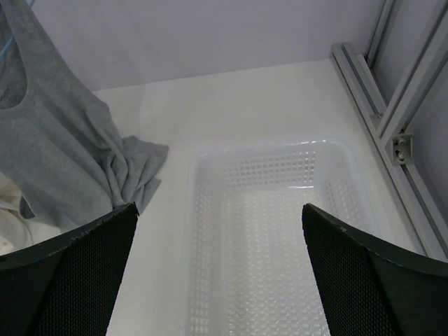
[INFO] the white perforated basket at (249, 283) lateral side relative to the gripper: Right
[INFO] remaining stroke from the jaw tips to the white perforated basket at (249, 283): 64 millimeters
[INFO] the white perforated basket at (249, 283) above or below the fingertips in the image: Below
